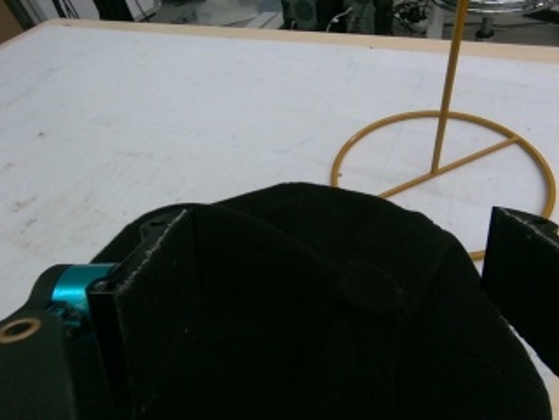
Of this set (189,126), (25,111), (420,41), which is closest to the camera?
(189,126)

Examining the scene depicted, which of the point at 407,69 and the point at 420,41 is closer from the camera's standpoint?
the point at 407,69

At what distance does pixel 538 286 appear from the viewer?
77mm

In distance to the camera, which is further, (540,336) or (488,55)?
(488,55)

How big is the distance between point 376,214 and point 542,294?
0.097 meters

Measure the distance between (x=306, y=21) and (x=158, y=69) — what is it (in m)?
1.237

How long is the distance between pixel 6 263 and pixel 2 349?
299mm

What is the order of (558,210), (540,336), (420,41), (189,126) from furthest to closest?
(420,41) → (189,126) → (558,210) → (540,336)

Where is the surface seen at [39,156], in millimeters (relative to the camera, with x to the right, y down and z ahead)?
(-242, -54, 397)

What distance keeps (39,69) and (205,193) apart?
418mm

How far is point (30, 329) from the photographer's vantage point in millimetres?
59

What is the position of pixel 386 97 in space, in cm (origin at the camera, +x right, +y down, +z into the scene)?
(10.4, -10.9, 36.1)

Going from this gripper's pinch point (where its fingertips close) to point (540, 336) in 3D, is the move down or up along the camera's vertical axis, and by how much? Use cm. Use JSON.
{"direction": "down", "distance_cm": 2.1}

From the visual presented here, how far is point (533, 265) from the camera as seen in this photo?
79 mm

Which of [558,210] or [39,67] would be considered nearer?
[558,210]

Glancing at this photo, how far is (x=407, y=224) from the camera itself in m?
0.164

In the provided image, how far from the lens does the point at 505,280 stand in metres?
0.088

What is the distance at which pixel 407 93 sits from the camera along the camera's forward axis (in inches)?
14.14

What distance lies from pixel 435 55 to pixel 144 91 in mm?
333

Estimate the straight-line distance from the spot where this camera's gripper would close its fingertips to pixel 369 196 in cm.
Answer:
7.6

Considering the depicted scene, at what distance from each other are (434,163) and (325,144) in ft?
0.311

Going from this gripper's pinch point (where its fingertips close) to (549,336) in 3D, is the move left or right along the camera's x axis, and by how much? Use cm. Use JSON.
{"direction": "right", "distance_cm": 4.0}

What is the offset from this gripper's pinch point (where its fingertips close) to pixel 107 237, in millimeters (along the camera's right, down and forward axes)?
(-148, 15, 189)

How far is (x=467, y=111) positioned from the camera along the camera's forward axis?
12.84 inches

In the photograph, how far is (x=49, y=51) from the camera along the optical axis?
0.599 m

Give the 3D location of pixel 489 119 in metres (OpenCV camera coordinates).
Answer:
(0.180, -0.077, 0.312)

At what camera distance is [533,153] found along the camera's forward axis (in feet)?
0.899
